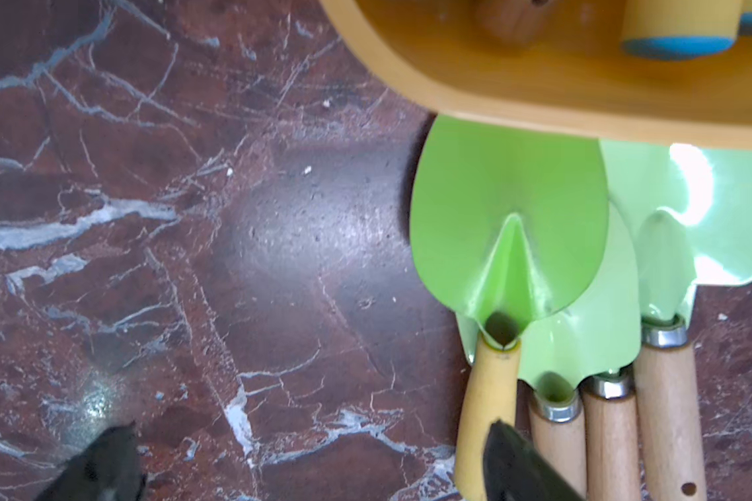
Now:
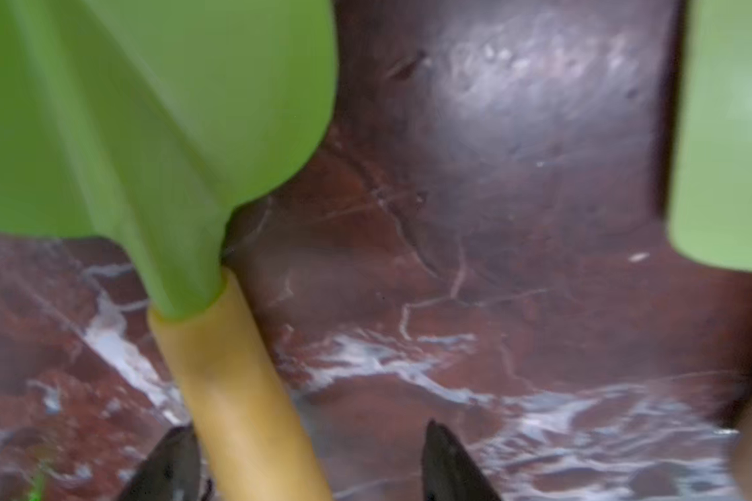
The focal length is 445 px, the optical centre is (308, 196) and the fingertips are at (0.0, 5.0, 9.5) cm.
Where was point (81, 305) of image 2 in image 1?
[230, 392]
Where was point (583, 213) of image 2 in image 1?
[436, 352]
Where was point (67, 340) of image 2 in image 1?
[215, 411]
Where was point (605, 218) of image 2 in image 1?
[445, 354]
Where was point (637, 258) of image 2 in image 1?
[462, 371]
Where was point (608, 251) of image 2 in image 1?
[450, 368]
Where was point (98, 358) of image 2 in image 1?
[226, 422]
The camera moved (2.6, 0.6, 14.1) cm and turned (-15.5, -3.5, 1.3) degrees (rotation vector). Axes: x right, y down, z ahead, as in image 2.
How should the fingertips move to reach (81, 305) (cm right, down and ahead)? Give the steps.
Same point in image 1: (230, 392)
Lens distortion: small
Corrected for the turn = (230, 392) rotated by (15.5, 3.5, -1.3) degrees = (265, 261)
Disparity in x = 265 - 81 = 184 px
Pixels from centre = 265 - 308 = -43 px
Depth = (focal length * move right - pixels from centre * move ahead) / disparity = (445 * 2.6 - (-43) * 14.1) / 184 = (1157 - (-606.3)) / 184 = 1763.3 / 184 = 9.6 cm
Right of the camera ≈ -4.9 cm
Down from the camera ≈ 2.2 cm
From the fingertips = (right, down, depth) - fingertips = (-4.9, 2.2, 9.6) - (0.0, 5.0, 9.5) = (-4.9, -2.8, 0.1) cm
Is that point where the fingertips would close? no
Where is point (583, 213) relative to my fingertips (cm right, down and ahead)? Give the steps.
Same point in image 1: (436, 352)
Lens distortion: small
Corrected for the turn = (436, 352) rotated by (15.5, 3.5, -1.3) degrees = (460, 224)
Disparity in x = 460 - 583 = -123 px
Pixels from centre = 460 - 308 = 152 px
Depth = (focal length * move right - pixels from centre * move ahead) / disparity = (445 * 2.6 - 152 * 14.1) / (-123) = (1157 - 2143.2) / (-123) = -986.2 / (-123) = 8.0 cm
Right of the camera = (x - centre x) * depth / focal length = (583 - 308) * 8.0 / 445 = 4.9 cm
Down from the camera = (y - centre y) * depth / focal length = (213 - 196) * 8.0 / 445 = 0.3 cm
From the fingertips = (right, down, depth) - fingertips = (4.9, 0.3, 8.0) - (0.0, 5.0, 9.5) = (4.9, -4.7, -1.5) cm
Is that point where the fingertips would close? no
